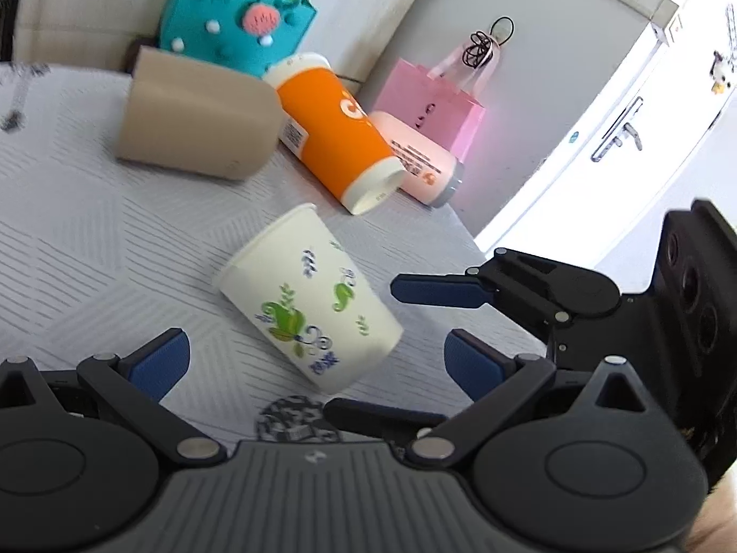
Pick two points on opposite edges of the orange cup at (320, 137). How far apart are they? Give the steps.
True size ~ 6.8 cm
Edge pixels: (296, 155), (361, 108)
Size in the image = sqrt((361 - 296)**2 + (155 - 108)**2) = 80 px
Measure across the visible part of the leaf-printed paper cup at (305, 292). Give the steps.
True size ~ 8.2 cm
Edge pixels: (256, 236), (372, 368)
Size in the image = sqrt((372 - 256)**2 + (368 - 236)**2) = 176 px
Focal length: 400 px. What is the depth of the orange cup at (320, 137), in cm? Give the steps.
Distance from the camera = focal length * true size / size in the image = 400 * 6.8 / 80 = 34.0 cm
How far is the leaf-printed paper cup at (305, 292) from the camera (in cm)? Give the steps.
Distance from the camera = focal length * true size / size in the image = 400 * 8.2 / 176 = 18.6 cm
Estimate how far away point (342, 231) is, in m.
0.316
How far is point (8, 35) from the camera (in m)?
0.597
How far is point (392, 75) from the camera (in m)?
1.043
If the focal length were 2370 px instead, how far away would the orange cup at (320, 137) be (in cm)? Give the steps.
Distance from the camera = focal length * true size / size in the image = 2370 * 6.8 / 80 = 201.4 cm
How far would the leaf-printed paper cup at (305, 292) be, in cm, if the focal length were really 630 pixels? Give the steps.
Distance from the camera = focal length * true size / size in the image = 630 * 8.2 / 176 = 29.4 cm
